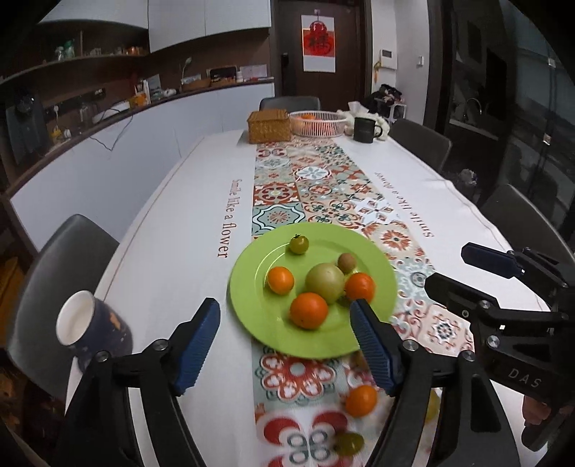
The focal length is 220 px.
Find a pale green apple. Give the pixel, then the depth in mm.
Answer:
[325,282], 245 mm

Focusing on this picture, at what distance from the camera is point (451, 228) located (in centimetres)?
37.2

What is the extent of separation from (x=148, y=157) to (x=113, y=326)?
1.357 m

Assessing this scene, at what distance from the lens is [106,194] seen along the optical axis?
2.609 feet

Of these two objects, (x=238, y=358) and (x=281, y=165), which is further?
(x=281, y=165)

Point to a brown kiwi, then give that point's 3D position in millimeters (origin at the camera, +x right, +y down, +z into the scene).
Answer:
(346,262), at (81, 24, 282)

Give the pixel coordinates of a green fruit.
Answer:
[348,442]

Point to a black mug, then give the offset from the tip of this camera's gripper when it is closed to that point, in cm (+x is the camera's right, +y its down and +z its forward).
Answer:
(364, 130), offset (30.5, -47.1, 59.6)

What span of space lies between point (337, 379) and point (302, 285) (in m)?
0.131

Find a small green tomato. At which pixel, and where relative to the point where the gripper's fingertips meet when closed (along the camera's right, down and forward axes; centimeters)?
(299,244), offset (2.1, -3.5, 18.5)

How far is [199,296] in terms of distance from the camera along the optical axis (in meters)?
0.286

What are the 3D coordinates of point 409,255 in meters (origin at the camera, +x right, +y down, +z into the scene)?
(0.204, 0.019, 0.324)

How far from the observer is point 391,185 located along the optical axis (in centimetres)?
49.8

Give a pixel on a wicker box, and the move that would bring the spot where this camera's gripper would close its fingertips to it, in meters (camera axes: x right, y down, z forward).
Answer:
[268,126], offset (-0.058, -0.464, 0.592)

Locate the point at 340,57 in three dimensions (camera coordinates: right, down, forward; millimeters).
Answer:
(555, -1886, 1582)

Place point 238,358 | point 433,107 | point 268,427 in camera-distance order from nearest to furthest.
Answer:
point 268,427, point 238,358, point 433,107

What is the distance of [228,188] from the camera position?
1.662 feet

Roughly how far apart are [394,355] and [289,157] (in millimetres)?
641

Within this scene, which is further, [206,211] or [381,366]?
[206,211]

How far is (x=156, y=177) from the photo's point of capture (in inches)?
50.73

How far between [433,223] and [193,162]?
728 millimetres

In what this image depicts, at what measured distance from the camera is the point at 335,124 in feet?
2.554

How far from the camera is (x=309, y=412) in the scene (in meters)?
0.174
